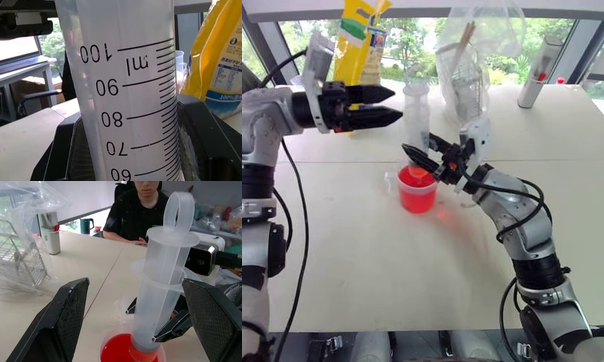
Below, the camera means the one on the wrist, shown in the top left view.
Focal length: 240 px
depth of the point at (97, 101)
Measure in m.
0.069 metres
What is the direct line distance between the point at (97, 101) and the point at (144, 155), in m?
0.022 metres
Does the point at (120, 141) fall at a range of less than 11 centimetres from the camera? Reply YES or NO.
YES
